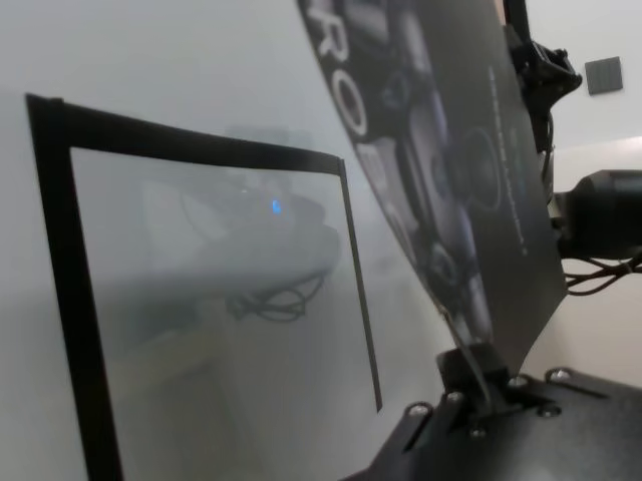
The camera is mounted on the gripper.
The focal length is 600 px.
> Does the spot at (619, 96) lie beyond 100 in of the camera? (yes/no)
No
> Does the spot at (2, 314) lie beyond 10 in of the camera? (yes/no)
No
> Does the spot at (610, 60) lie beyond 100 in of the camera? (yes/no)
No
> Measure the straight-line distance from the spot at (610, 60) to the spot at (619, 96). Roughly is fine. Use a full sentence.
The segment joining the spot at (610, 60) and the spot at (619, 96) has a length of 0.12 m.
